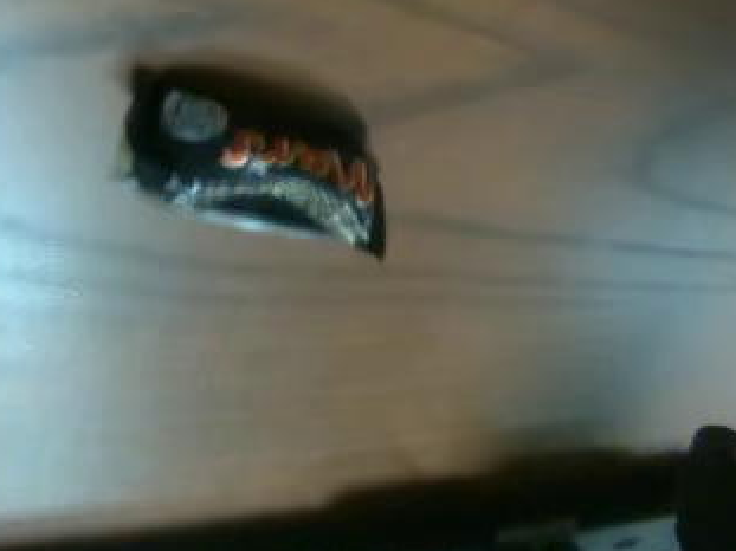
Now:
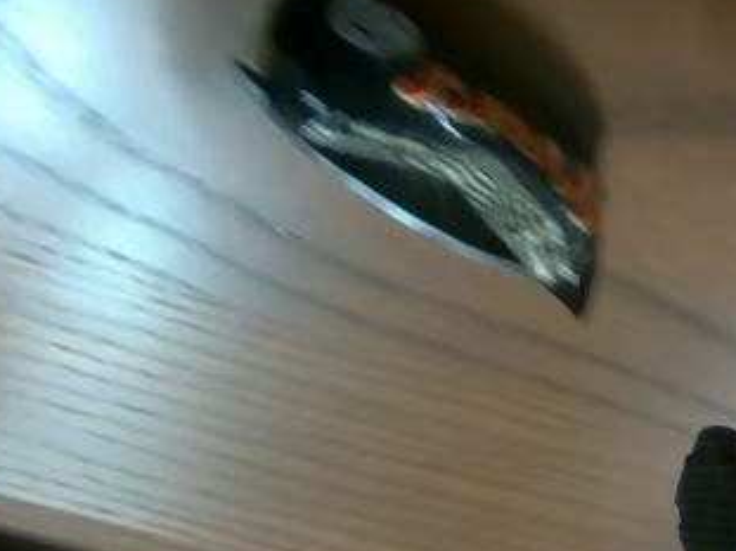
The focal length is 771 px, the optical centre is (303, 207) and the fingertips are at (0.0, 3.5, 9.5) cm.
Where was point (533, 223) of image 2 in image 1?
[337, 209]
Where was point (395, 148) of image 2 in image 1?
[235, 194]
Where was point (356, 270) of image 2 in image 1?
[228, 268]
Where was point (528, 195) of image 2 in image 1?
[328, 193]
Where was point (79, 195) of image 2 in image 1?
[14, 282]
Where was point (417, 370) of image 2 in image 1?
[290, 320]
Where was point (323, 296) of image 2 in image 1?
[209, 292]
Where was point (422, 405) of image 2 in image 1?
[301, 343]
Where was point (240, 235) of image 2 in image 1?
[139, 272]
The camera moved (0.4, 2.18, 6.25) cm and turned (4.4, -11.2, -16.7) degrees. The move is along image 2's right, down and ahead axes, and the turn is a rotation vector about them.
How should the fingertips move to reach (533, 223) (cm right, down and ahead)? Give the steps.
In image 1: (337, 209)
Lens distortion: small
Corrected for the turn = (337, 209) rotated by (-4.4, 11.2, 16.7) degrees = (479, 301)
Parallax in y = 301 - 223 = 78 px
Pixels from centre = 301 - 207 = 94 px
Depth = (focal length × move down - pixels from centre × move ahead) / parallax = (771 × 2.18 - 94 × 6.25) / 78 = (1680.78 - 587.5) / 78 = 1093.28 / 78 = 14.0 cm
Right of the camera = (x - centre x) × depth / focal length = (533 - 303) × 14.0 / 771 = 4.2 cm
Down from the camera = (y - centre y) × depth / focal length = (223 - 207) × 14.0 / 771 = 0.3 cm
From the fingertips = (right, down, depth) - fingertips = (4.2, 0.3, 14.0) - (0.0, 3.5, 9.5) = (4.2, -3.2, 4.5) cm
Would the fingertips close on that exact spot? no
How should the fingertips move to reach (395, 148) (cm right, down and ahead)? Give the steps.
In image 1: (235, 194)
Lens distortion: small
Corrected for the turn = (235, 194) rotated by (-4.4, 11.2, 16.7) degrees = (382, 256)
Parallax in y = 256 - 148 = 108 px
Pixels from centre = 256 - 207 = 49 px
Depth = (focal length × move down - pixels from centre × move ahead) / parallax = (771 × 2.18 - 49 × 6.25) / 108 = (1680.78 - 306.25) / 108 = 1374.53 / 108 = 12.7 cm
Right of the camera = (x - centre x) × depth / focal length = (395 - 303) × 12.7 / 771 = 1.5 cm
Down from the camera = (y - centre y) × depth / focal length = (148 - 207) × 12.7 / 771 = -1.0 cm
From the fingertips = (right, down, depth) - fingertips = (1.5, -1.0, 12.7) - (0.0, 3.5, 9.5) = (1.5, -4.5, 3.2) cm
Would the fingertips close on that exact spot? no
